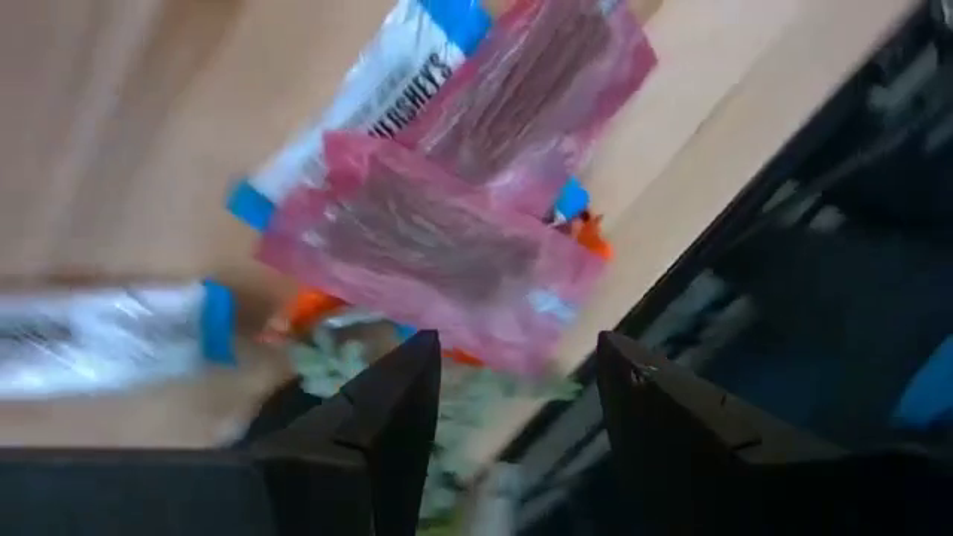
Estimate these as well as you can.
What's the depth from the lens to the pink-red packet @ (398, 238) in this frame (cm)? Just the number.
15.0

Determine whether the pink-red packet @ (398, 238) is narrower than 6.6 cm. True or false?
true

